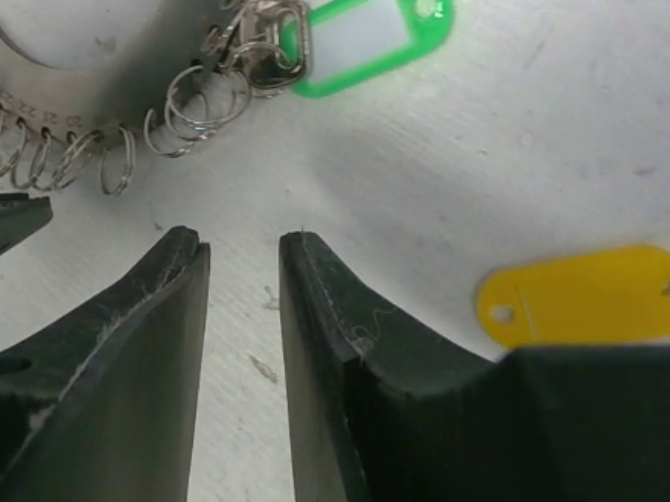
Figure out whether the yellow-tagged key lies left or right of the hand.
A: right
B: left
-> A: right
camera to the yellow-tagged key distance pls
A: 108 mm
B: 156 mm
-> B: 156 mm
